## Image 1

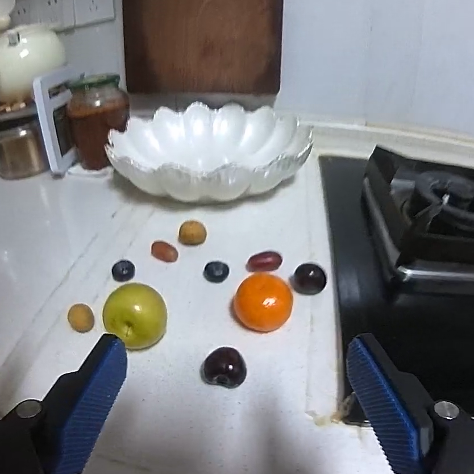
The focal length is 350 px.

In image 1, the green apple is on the left.
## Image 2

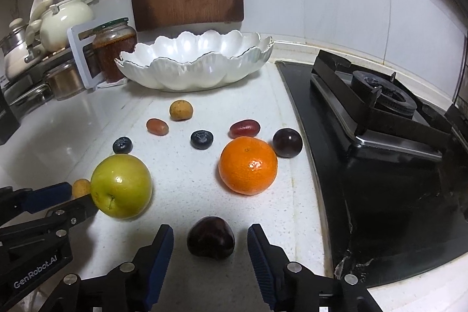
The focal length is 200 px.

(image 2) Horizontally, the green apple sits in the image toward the left.
